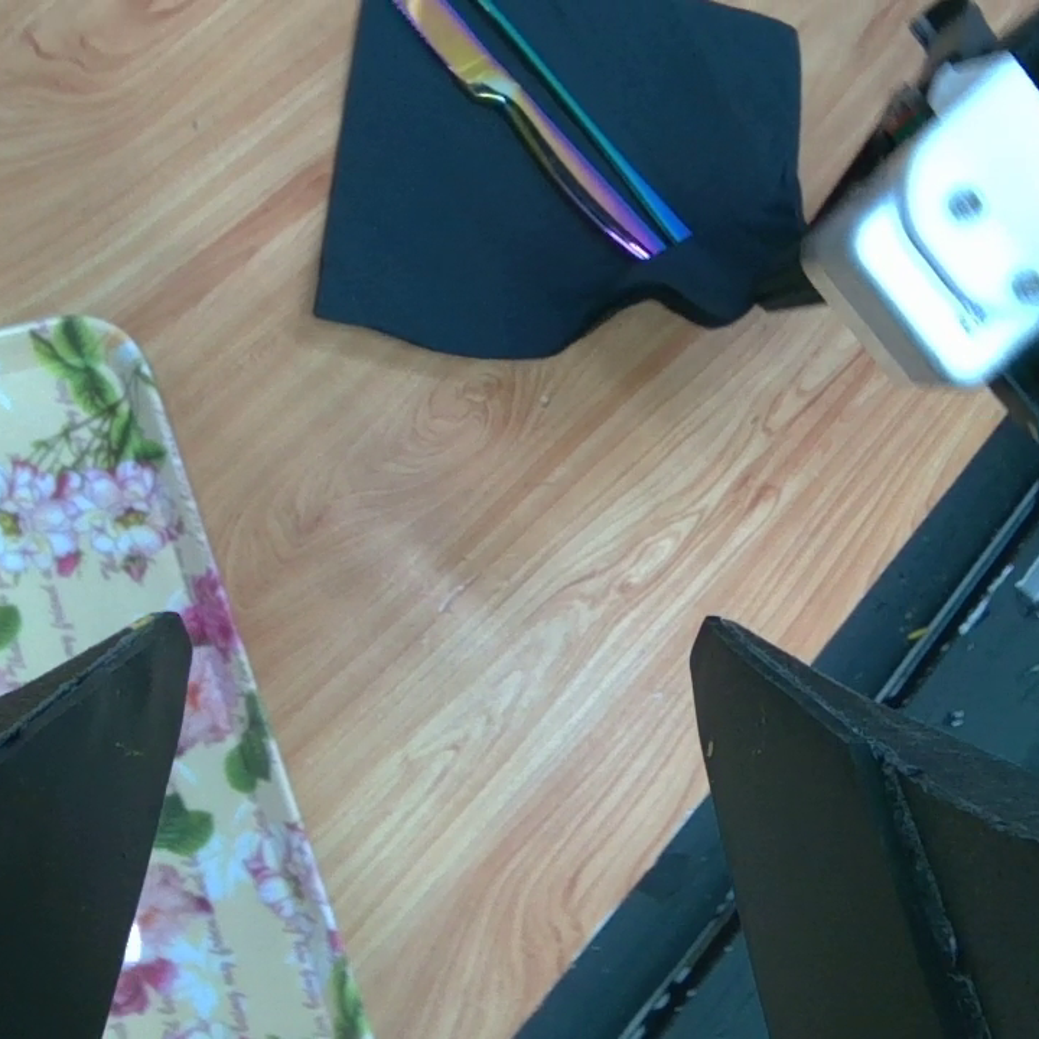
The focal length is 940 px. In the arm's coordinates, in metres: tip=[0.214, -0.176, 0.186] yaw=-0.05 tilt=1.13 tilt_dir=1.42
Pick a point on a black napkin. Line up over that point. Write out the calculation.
Black napkin: at (472, 269)
Where the gripper would land: (340, 707)
Offset right in the image ≈ 0.045 m
Offset up in the image ≈ 0.166 m
Image right, in the arm's axes = (cos(yaw), sin(yaw)) = (cos(-0.05), sin(-0.05)) = (0.999, -0.050)
Image up, in the arm's axes = (-sin(yaw), cos(yaw)) = (0.050, 0.999)
Move = offset right × image right + offset up × image up = 0.045 × (0.999, -0.050) + 0.166 × (0.050, 0.999) = (0.053, 0.164) m
Target = tip + move = (0.214, -0.176) + (0.053, 0.164) = (0.267, -0.012) m
Length of the move = √(0.053² + 0.164²) = 0.172 m
Lined up to begin with (within 0.02 m)? 0.172 ≥ 0.02, so no
